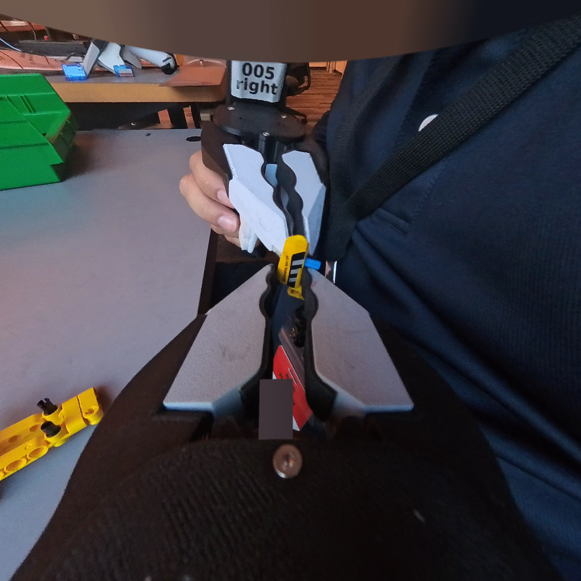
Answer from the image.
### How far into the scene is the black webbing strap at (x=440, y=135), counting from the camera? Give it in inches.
4.1 in.

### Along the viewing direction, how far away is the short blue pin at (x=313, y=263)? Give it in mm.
127 mm, roughly.

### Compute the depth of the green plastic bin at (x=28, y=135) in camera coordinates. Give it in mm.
It's about 312 mm away.

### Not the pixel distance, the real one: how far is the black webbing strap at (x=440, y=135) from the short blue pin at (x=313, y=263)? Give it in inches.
Around 3.1 in, point to point.

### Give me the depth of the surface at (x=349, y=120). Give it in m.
It's about 0.146 m away.

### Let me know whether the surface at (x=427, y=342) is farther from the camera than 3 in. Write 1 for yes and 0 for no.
1

